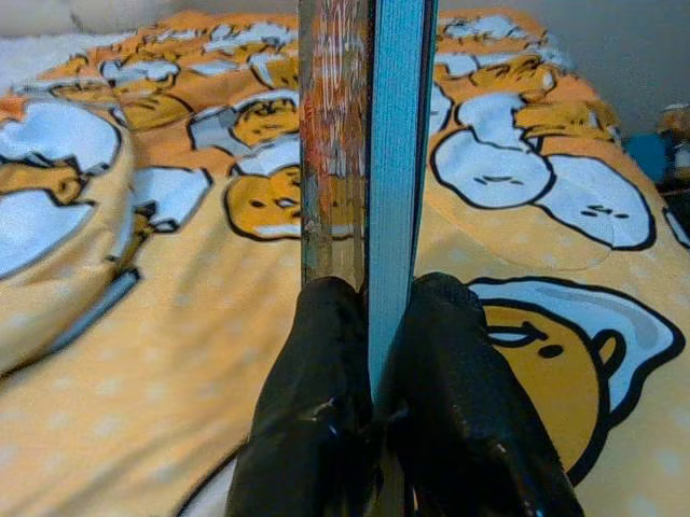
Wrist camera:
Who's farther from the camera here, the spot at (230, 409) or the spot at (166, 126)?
the spot at (166, 126)
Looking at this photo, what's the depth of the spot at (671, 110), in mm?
approx. 1023 millimetres
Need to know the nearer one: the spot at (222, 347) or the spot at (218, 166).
the spot at (222, 347)
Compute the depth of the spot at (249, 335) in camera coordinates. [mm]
approx. 256 millimetres
